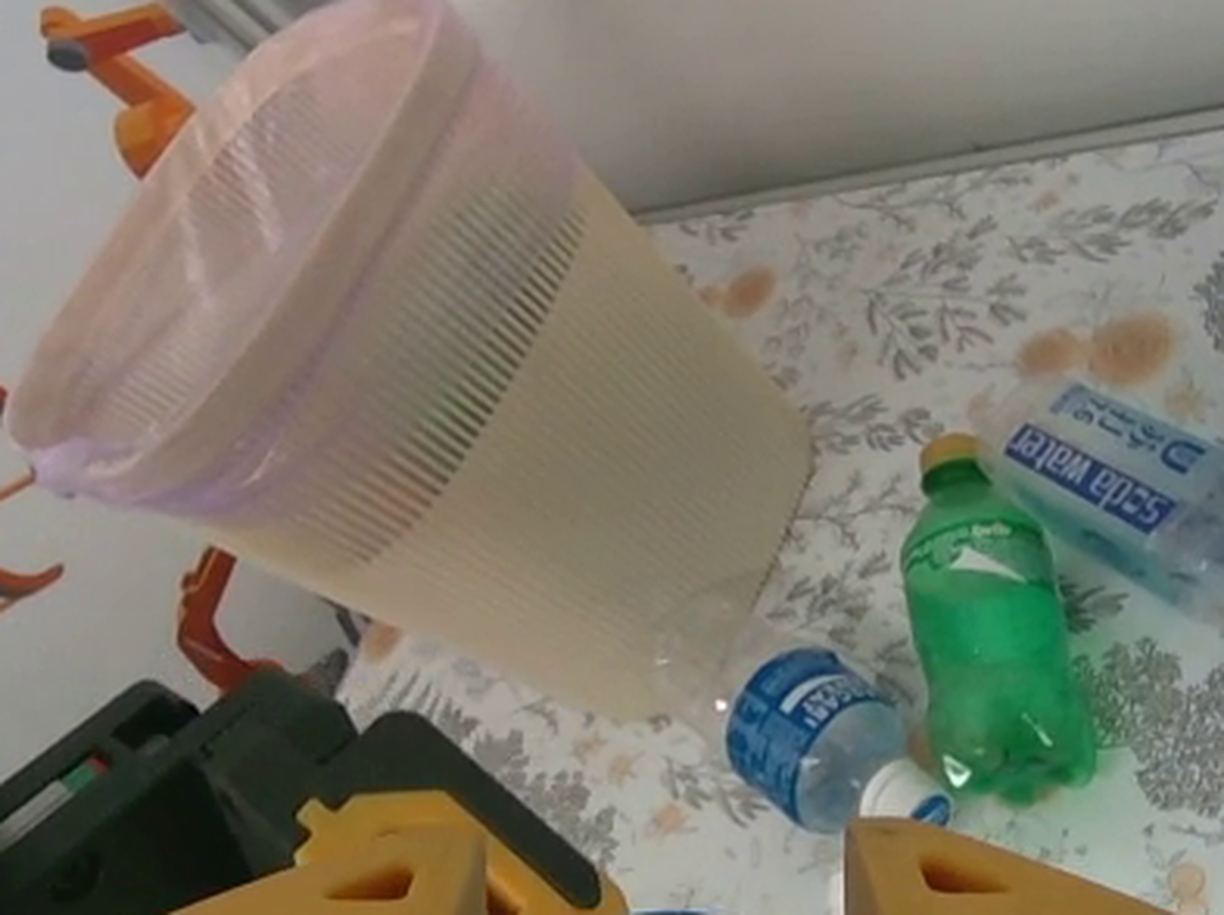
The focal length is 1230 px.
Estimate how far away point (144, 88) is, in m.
0.805
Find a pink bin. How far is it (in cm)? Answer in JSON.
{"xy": [409, 375], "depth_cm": 46.3}
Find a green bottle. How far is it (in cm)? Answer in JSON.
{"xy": [995, 624], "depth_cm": 46.7}
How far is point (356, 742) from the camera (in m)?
0.166
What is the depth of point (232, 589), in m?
0.849
